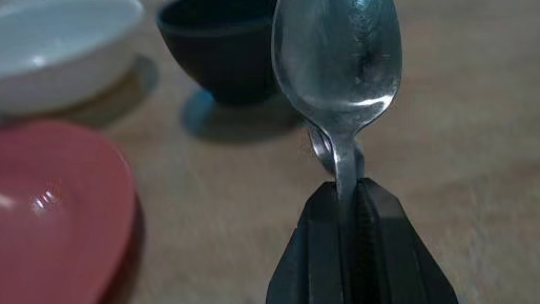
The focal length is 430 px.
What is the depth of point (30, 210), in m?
0.230
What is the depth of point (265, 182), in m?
0.238
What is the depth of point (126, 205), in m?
0.205
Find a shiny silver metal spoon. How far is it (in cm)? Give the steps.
Pixel: (335, 41)
Edges: (280, 84), (399, 77)
Size in the image = √((399 - 280)² + (84 - 77)²) = 119 px
Physical size ≈ 3.6 cm
Distance = focal length × physical size / size in the image = 430 × 3.6 / 119 = 13.0 cm
